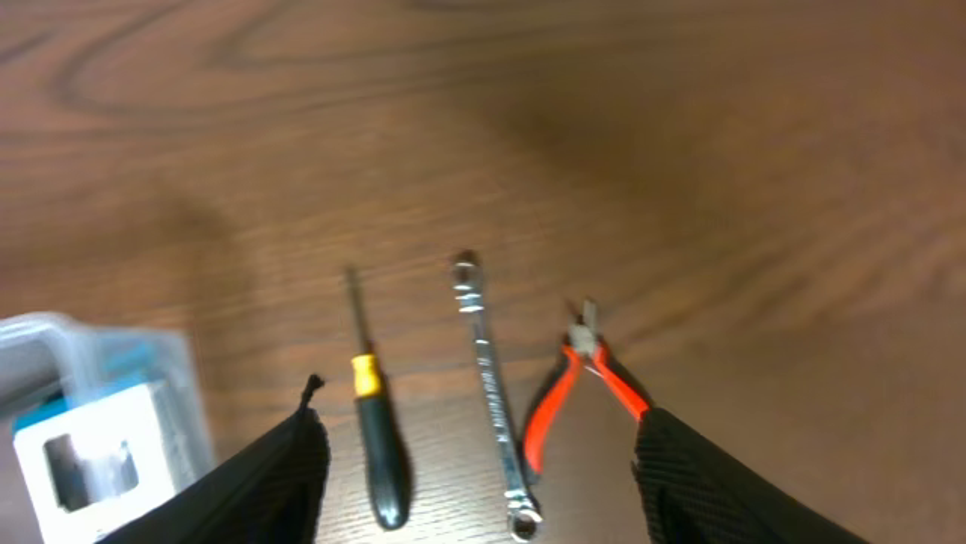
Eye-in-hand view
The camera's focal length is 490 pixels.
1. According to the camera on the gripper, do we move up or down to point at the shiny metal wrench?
down
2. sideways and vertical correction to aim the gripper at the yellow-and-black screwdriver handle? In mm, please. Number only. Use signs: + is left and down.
(53, 146)
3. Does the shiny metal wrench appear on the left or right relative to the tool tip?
right
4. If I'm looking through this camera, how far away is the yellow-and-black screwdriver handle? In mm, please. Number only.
278
